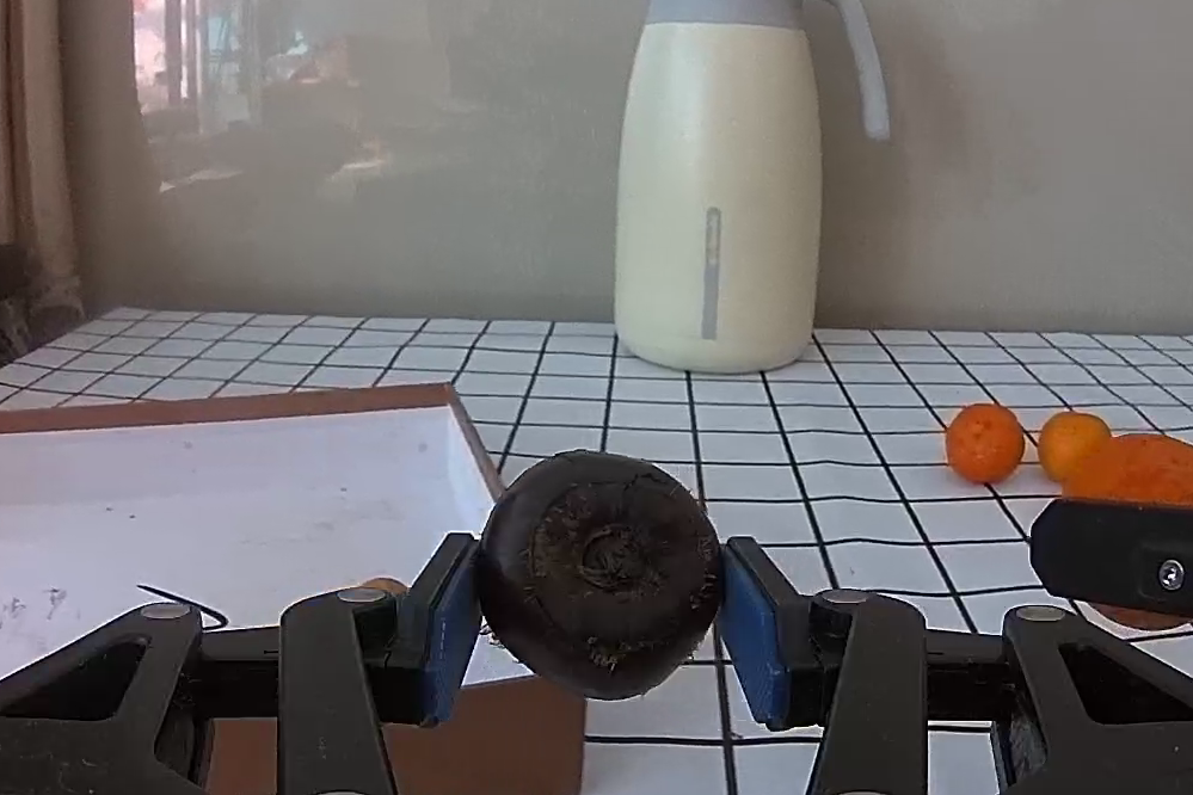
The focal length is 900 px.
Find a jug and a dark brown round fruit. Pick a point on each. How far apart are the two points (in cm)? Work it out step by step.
Jug: at (717, 152), depth ≈ 51.2 cm
Dark brown round fruit: at (600, 575), depth ≈ 13.4 cm
Gap in the image plane ≈ 16.1 cm
Depth gap = 51.2 − 13.4 = 37.8 cm
Straight-line distance = √(gap in the image plane² + depth gap²) = √(16.1² + 37.8²) = 41.1 cm
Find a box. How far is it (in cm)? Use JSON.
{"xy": [472, 442], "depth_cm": 34.0}
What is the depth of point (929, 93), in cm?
62.4
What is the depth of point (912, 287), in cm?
66.2
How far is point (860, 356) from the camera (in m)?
0.588
